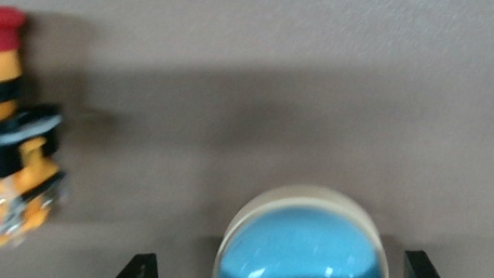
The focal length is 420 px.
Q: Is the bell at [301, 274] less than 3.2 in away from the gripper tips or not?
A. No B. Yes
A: B.
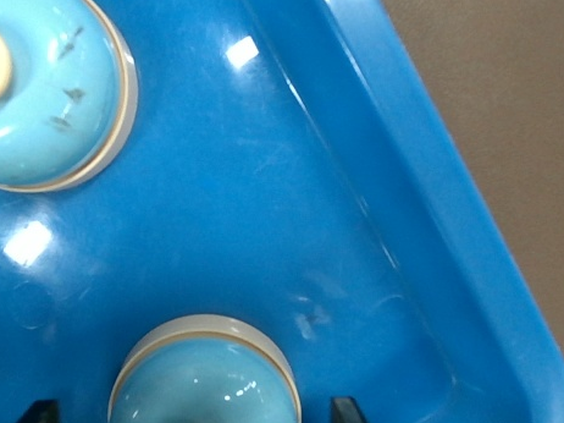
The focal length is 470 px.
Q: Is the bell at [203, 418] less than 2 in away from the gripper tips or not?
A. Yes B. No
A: A.
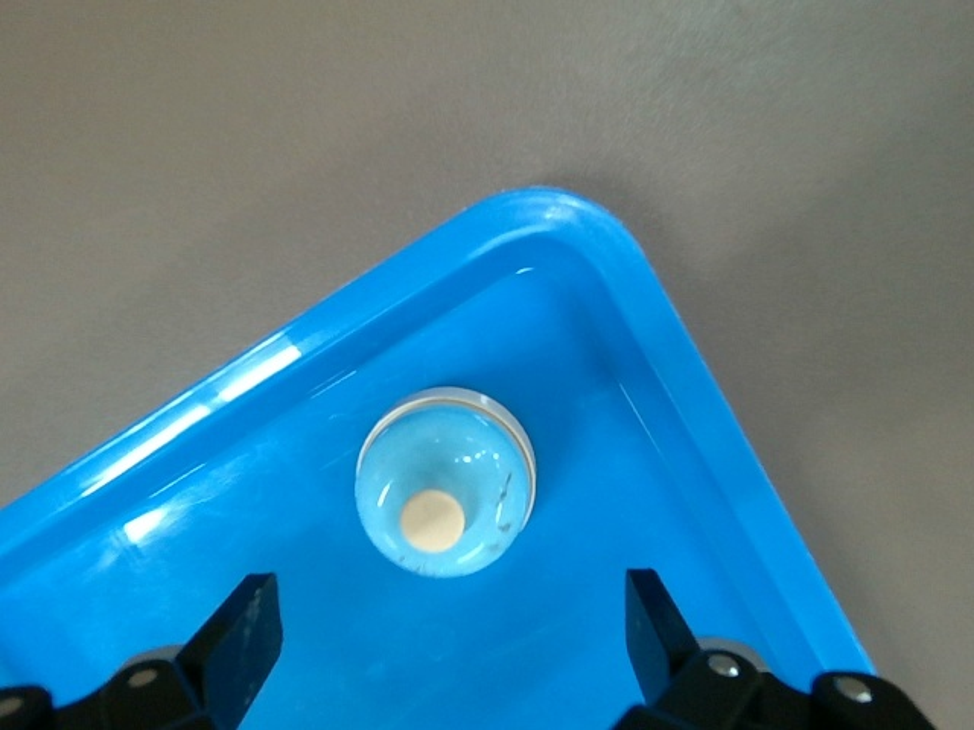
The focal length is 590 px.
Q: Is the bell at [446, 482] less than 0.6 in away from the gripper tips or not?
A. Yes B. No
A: B.
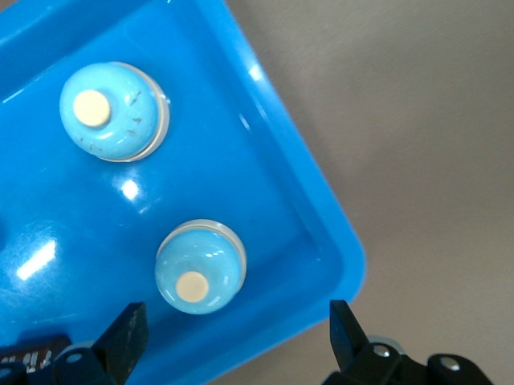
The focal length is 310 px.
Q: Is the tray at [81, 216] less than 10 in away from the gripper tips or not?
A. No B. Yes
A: B.
